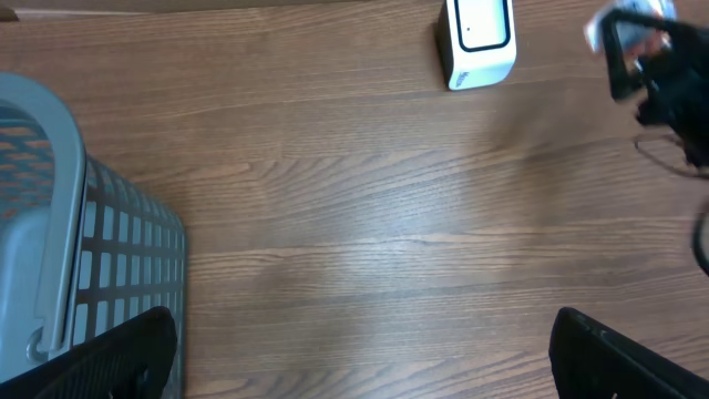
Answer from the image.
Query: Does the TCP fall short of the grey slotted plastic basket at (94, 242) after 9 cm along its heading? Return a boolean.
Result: true
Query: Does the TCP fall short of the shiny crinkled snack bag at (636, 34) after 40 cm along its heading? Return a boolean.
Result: false
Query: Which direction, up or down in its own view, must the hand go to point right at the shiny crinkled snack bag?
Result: up
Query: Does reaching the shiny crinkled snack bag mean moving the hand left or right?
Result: right
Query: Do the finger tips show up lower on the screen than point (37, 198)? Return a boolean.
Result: true
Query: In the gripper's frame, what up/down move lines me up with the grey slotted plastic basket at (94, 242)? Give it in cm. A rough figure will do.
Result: down: 7
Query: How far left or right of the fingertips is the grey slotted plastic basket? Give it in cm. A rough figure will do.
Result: left: 19
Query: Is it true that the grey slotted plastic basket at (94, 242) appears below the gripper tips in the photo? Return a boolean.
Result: false
